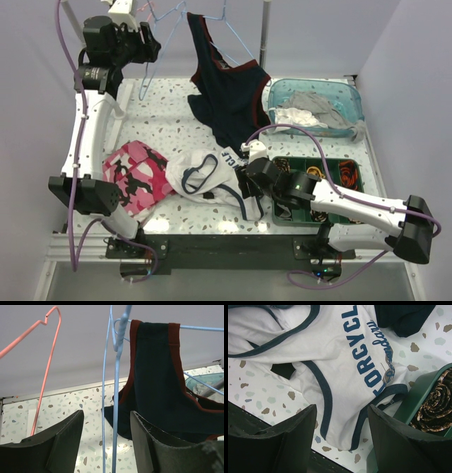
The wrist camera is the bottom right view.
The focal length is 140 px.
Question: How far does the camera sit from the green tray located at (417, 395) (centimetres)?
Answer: The depth is 20.3 cm.

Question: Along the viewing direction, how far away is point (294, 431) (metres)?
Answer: The camera is 0.081 m from point (294, 431).

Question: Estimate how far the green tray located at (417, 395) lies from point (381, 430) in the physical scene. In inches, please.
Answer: 5.4 in

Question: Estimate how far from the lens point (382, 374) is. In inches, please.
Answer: Its depth is about 8.3 in.

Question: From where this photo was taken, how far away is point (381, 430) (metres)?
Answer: The depth is 0.096 m.

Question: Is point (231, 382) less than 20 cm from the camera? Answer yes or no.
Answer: No.

